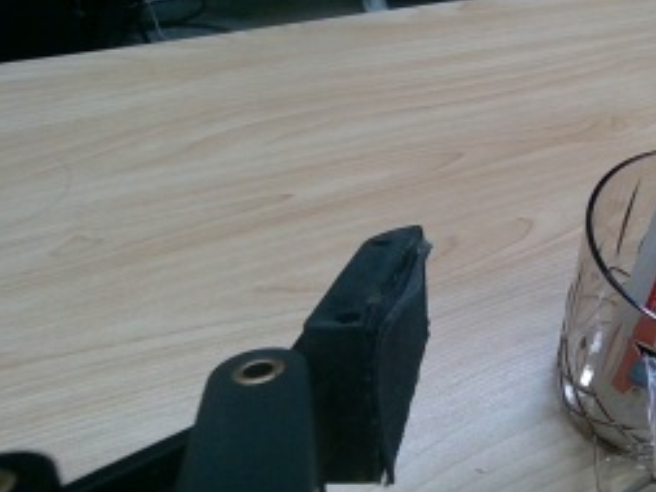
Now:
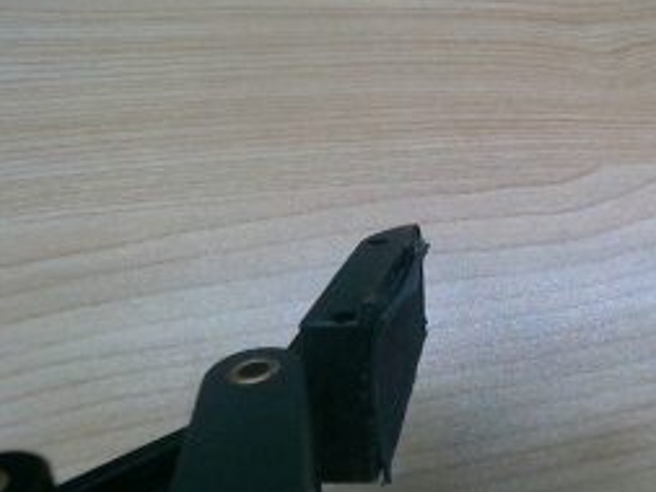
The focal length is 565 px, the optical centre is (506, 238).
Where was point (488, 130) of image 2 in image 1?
hidden
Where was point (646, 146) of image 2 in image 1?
[414, 423]
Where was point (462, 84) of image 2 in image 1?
hidden
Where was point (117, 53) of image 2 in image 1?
out of view
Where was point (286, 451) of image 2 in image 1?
on the gripper
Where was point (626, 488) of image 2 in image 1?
out of view
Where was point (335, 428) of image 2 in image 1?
on the gripper
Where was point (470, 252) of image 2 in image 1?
out of view
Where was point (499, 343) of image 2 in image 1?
out of view
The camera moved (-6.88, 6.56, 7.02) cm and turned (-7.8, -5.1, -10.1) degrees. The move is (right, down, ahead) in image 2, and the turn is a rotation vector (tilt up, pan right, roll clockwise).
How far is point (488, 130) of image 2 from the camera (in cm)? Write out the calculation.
Same point in image 1: hidden, so can't triangulate
Depth by eye ≈ 16.6 cm
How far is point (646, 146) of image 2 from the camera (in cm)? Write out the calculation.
Same point in image 1: (414, 423)
Lens distortion: small
Corrected for the turn = (414, 423) rotated by (7.8, 5.1, 10.1) degrees = (444, 326)
Shift in x = 444 - 646 = -202 px
Pixels from centre = 444 - 506 = -62 px
Depth = (focal length * move right - pixels from centre * move ahead) / shift = (565 * (-6.88) - (-62) * 7.02) / (-202) = (-3887.2 - (-435.24)) / (-202) = -3451.96 / (-202) = 17.1 cm
